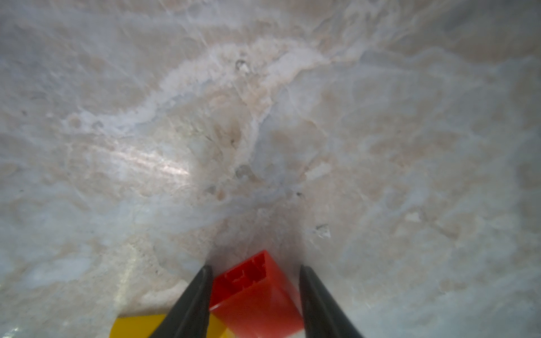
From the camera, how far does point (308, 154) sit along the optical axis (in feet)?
0.249

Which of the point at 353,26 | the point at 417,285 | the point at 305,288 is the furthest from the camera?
the point at 417,285

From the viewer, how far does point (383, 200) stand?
8.5 centimetres

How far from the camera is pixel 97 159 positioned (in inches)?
2.86

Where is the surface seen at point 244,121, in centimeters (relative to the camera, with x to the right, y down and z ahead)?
(-0.5, -1.7, 7.0)

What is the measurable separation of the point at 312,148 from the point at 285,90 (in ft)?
0.076

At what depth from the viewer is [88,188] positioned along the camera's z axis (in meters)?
0.076

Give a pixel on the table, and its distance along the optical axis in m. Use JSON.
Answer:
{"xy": [263, 117], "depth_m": 0.070}

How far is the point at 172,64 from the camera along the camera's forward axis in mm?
63

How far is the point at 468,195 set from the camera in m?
0.087

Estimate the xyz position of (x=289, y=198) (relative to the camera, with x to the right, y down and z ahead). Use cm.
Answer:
(1.4, 1.2, 8.3)

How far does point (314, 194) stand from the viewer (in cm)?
8.3

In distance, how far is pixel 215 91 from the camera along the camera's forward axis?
0.066 meters

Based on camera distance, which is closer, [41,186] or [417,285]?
[41,186]

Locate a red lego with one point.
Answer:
[257, 292]

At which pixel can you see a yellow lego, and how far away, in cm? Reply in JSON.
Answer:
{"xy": [132, 326], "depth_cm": 9.8}

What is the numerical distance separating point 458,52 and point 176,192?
114 millimetres

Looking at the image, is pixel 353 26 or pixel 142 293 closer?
pixel 353 26

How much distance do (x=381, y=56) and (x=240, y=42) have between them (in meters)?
0.048

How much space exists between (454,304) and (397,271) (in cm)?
5.2
